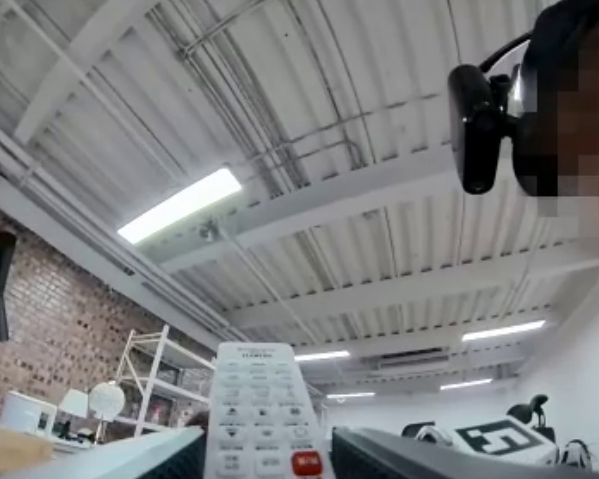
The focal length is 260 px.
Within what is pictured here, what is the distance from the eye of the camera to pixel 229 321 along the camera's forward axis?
3.752m

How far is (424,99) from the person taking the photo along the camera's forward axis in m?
1.809

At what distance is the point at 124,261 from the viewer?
2402mm

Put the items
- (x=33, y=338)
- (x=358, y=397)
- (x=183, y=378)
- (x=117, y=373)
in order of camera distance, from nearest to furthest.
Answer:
(x=33, y=338)
(x=117, y=373)
(x=183, y=378)
(x=358, y=397)

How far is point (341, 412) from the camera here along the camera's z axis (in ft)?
15.783

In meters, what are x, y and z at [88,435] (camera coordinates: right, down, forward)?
(-1.689, 1.502, 1.294)

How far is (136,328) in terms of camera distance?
8.257 feet

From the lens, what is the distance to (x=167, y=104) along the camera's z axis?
1796 millimetres

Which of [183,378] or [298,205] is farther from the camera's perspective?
[183,378]

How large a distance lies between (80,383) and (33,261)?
1.254m

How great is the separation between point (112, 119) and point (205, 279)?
2181mm

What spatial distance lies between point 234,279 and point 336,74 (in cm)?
252.4

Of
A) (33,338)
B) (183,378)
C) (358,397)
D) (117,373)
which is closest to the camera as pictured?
(33,338)

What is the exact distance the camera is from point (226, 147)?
2.077m

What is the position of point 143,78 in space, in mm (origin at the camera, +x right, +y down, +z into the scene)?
(-1058, -1228, 1633)

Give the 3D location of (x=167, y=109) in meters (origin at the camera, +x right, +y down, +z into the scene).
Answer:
(-0.952, -1.033, 1.820)

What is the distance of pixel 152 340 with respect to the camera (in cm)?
219.6

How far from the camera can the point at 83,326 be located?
6.357ft

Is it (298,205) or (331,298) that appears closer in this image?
(298,205)

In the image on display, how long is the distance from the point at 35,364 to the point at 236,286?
250.5cm

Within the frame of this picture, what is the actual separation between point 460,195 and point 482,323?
2871 millimetres

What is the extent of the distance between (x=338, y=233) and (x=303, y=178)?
0.724m
